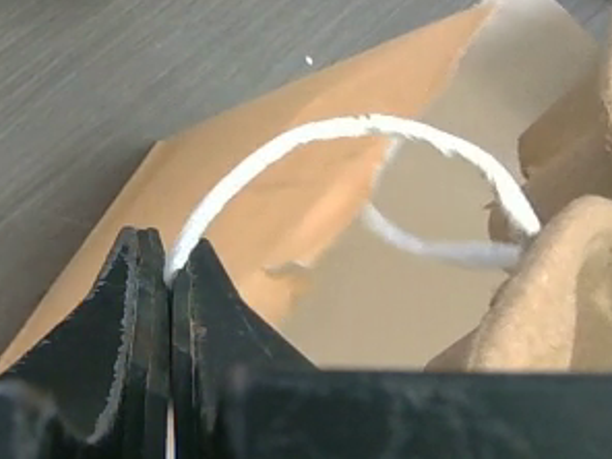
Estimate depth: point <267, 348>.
92 millimeters

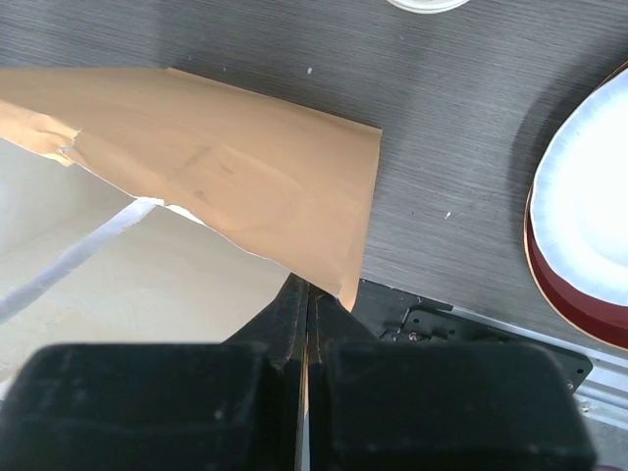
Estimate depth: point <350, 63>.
331 millimeters

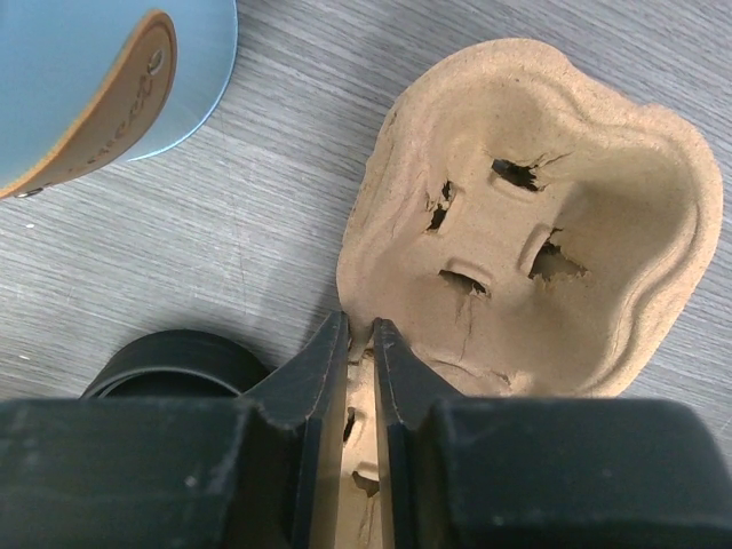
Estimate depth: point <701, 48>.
186 millimeters

